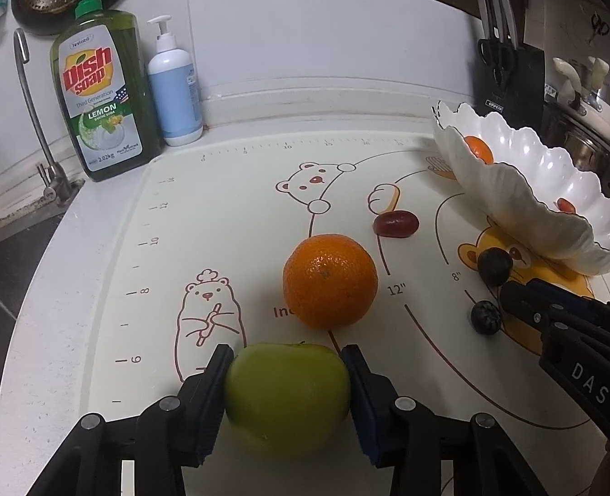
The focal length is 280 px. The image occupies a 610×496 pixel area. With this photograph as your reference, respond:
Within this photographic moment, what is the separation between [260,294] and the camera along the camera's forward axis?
162mm

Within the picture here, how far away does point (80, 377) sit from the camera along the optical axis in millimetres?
113

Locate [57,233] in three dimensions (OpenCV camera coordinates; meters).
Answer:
(-0.265, -0.026, 0.215)

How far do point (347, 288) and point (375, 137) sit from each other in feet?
0.95

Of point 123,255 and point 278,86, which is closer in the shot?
point 123,255

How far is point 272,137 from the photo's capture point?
33.9 cm

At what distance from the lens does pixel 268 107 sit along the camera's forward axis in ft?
1.29

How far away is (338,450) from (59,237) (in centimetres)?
31.3

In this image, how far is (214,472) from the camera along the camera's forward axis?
0.291ft

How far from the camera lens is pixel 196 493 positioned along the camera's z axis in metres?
0.08

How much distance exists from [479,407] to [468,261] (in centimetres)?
11.1

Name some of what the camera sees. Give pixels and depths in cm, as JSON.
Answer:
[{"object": "green apple", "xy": [285, 398], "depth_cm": 7.7}, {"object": "big orange", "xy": [330, 281], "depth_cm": 12.5}]

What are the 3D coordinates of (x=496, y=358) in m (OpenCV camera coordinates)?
(0.117, 0.062, 0.129)

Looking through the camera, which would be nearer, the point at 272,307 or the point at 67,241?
the point at 272,307

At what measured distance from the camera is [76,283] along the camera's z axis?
0.543 feet

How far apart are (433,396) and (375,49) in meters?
0.48

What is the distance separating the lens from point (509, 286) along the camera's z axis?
13.6 cm

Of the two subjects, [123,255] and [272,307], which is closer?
[272,307]
